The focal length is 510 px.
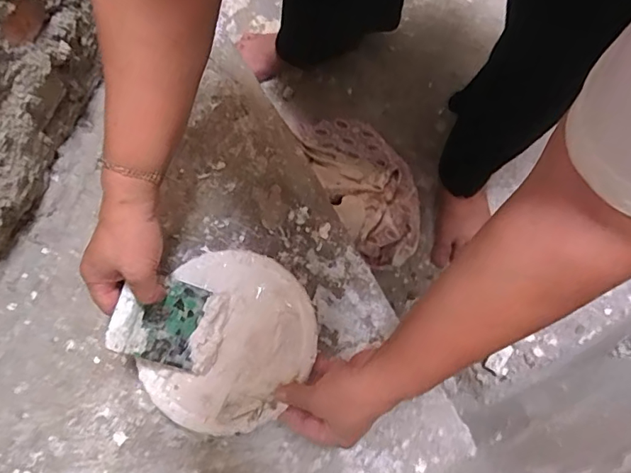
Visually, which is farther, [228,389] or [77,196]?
[77,196]

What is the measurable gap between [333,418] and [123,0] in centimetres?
35.7

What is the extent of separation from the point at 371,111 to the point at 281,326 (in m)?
0.53

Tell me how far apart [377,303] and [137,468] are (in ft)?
0.99

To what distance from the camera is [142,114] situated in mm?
392

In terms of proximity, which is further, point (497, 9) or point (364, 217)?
point (497, 9)

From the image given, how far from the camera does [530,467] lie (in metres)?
0.40

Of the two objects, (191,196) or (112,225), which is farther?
(191,196)

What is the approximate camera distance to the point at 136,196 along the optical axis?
1.377 ft

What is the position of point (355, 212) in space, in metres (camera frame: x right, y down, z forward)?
(0.061, -0.036, 0.777)

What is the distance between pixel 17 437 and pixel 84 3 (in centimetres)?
45.3

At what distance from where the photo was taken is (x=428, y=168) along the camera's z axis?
89.6 cm

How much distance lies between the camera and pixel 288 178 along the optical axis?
61.3 centimetres

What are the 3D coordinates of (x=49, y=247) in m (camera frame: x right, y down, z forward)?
(-0.294, 0.012, 0.561)

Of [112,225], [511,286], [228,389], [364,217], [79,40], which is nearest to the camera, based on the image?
[511,286]

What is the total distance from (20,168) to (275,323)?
0.29m

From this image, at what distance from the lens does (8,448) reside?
0.51 m

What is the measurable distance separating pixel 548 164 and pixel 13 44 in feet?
1.52

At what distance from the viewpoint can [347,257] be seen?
586mm

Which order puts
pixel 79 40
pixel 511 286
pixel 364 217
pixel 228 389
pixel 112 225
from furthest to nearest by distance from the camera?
pixel 364 217, pixel 79 40, pixel 228 389, pixel 112 225, pixel 511 286

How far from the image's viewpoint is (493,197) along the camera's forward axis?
34.32 inches

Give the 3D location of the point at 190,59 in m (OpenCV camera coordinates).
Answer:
(-0.097, -0.137, 0.394)

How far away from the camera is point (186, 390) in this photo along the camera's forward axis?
492 mm
